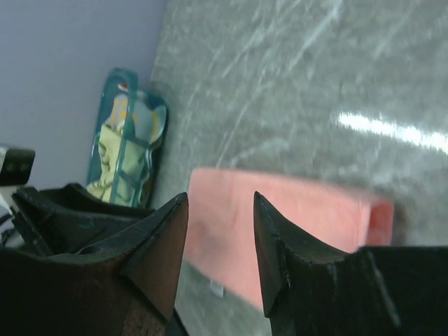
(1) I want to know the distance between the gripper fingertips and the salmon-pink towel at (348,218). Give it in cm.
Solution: About 10.4 centimetres.
